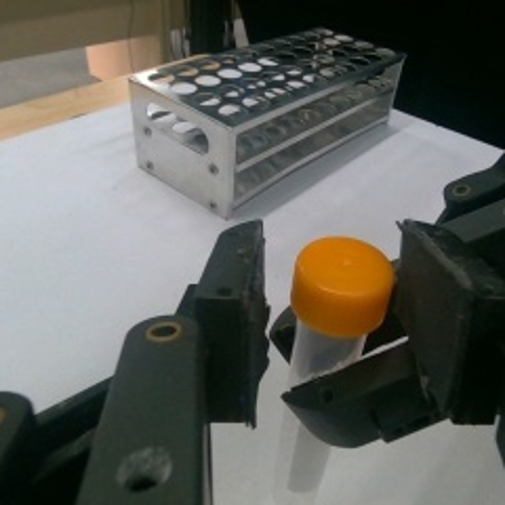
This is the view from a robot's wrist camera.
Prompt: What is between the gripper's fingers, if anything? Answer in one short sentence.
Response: A clear tube with an orange cap is between the gripper's fingers.

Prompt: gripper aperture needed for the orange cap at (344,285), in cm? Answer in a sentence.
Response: The orange cap at (344,285) measures 2.0 cm across.

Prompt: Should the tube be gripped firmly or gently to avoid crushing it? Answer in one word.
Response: Gently

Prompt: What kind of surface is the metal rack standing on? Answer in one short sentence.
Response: It is standing on a flat white surface.

